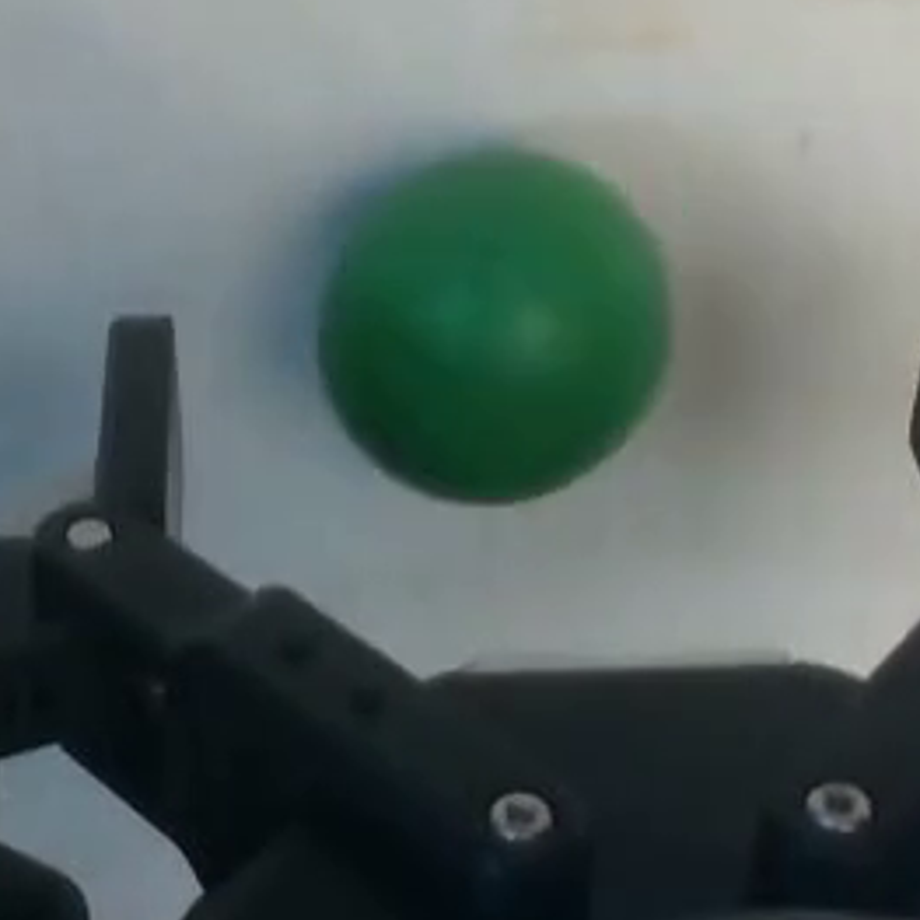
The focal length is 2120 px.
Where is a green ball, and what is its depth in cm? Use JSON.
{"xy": [494, 309], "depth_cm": 23.7}
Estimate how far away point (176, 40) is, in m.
0.270
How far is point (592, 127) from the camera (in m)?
0.274
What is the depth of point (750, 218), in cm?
28.0
